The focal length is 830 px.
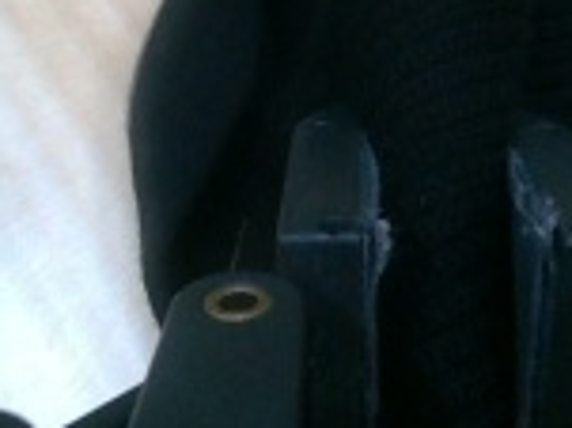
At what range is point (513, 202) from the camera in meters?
0.084

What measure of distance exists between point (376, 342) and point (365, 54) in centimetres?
3.4

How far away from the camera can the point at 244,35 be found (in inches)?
4.28

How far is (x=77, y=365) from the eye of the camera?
0.125 meters

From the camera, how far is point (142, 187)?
4.59 inches

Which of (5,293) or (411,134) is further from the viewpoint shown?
(5,293)

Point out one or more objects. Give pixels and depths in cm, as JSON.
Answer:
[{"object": "bunched black sock", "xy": [452, 179], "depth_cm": 8.5}]

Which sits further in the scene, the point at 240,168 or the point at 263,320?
the point at 240,168

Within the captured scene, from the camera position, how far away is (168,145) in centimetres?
10.9

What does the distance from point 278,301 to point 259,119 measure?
1.60 inches

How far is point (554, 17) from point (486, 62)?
16mm

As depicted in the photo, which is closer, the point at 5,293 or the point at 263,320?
the point at 263,320

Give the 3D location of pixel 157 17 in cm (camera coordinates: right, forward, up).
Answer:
(-2.2, 14.0, 3.4)

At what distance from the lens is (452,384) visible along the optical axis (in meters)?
0.082

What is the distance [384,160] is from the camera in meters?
0.088

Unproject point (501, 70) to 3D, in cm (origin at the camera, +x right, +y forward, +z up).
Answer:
(2.4, 8.9, 1.6)

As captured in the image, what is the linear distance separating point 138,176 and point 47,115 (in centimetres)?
2.7

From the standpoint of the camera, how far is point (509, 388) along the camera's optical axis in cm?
8.2
